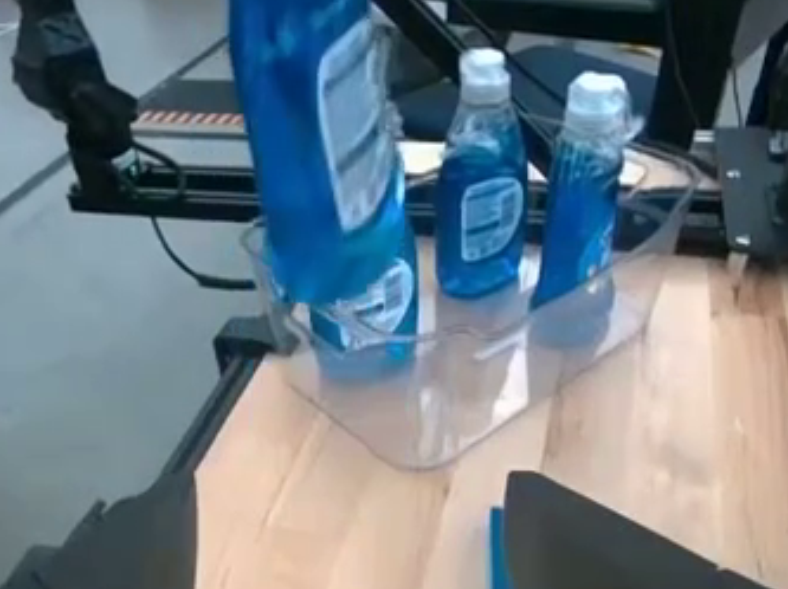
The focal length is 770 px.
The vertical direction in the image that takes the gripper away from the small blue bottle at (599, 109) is down.
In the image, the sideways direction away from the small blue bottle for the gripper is left.
